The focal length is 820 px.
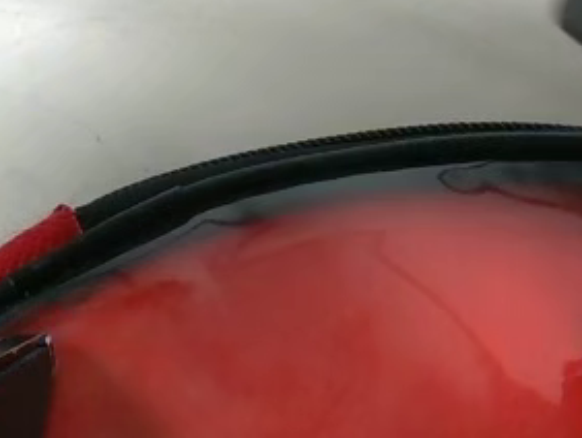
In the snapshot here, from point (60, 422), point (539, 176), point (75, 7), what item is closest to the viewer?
point (60, 422)

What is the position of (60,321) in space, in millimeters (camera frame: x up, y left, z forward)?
(-13, 29, 102)

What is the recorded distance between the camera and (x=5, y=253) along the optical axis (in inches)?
4.08

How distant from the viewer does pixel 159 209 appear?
0.11 meters

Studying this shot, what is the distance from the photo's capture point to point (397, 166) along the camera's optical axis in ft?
0.40

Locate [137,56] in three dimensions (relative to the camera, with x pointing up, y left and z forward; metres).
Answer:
(0.031, 0.029, 0.157)

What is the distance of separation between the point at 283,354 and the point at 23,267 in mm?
35

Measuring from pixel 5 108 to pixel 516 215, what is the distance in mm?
90

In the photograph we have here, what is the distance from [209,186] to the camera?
0.11m

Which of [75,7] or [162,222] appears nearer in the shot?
[162,222]

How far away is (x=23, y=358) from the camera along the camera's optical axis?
87mm

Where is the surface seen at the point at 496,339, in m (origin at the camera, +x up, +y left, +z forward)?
(-0.016, -0.026, 0.106)

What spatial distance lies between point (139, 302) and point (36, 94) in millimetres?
61

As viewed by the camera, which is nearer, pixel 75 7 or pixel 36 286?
pixel 36 286

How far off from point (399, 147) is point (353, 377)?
37 millimetres

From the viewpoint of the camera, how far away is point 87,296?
0.10 m

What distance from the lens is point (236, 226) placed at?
11.3cm

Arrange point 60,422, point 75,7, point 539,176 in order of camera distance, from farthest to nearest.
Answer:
point 75,7 > point 539,176 > point 60,422

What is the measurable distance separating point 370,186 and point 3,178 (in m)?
0.06

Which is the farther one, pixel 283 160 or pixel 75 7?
pixel 75 7

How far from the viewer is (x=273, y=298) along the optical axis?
4.24 inches

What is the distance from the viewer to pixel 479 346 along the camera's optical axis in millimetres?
106

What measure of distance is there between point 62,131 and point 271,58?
4.2cm
